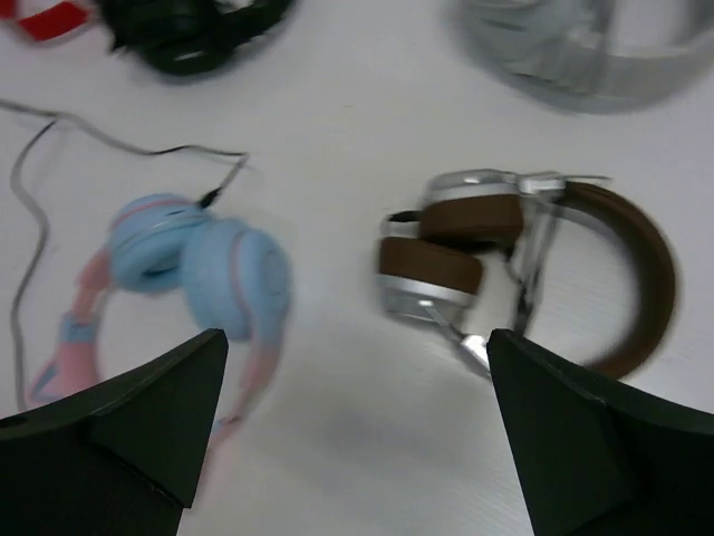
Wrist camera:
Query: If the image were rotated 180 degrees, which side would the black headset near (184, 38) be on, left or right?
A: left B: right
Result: B
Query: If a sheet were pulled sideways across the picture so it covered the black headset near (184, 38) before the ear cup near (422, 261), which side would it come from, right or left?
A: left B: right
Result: A
